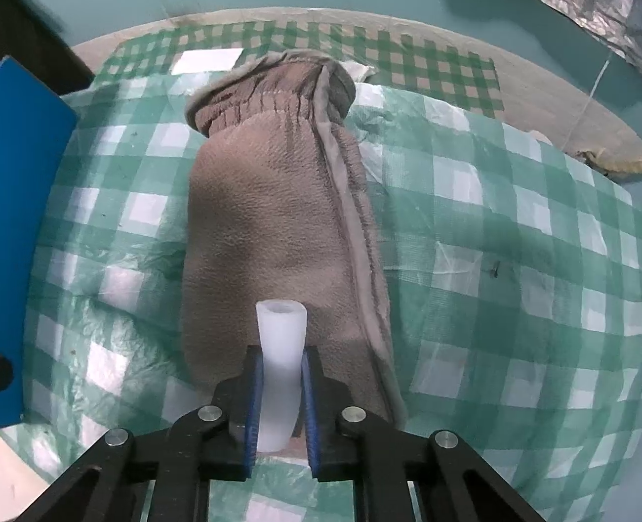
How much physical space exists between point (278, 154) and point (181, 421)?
0.332 ft

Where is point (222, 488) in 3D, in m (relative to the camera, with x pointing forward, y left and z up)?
(0.143, 0.056, -0.141)

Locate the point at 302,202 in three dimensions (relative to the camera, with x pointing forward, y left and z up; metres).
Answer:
(0.120, 0.007, 0.023)

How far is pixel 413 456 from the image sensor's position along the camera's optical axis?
0.065m

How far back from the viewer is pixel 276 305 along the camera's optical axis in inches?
4.45

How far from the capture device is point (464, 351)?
0.159 metres

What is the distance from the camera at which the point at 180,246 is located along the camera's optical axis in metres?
0.173

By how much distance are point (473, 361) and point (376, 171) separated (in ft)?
0.420

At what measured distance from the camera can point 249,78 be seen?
118 millimetres

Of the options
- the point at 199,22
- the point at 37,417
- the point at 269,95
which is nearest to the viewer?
the point at 269,95

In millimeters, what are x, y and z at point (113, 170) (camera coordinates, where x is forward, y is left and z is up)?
(187, 156, 73)

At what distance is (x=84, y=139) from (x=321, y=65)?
0.223 meters

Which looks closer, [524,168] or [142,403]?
[142,403]

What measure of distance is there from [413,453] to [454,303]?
0.378ft

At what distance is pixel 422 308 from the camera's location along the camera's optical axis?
16.5 cm

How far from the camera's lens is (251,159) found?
0.115 m

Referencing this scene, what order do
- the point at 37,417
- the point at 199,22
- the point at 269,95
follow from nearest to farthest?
the point at 269,95 < the point at 37,417 < the point at 199,22

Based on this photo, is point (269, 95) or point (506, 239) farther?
point (506, 239)

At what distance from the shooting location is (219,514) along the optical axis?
13.8 centimetres

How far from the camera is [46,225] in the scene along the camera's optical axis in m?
0.180

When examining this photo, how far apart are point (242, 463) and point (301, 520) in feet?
0.447

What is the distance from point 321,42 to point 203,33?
0.340 m

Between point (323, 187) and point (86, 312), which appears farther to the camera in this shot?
point (86, 312)
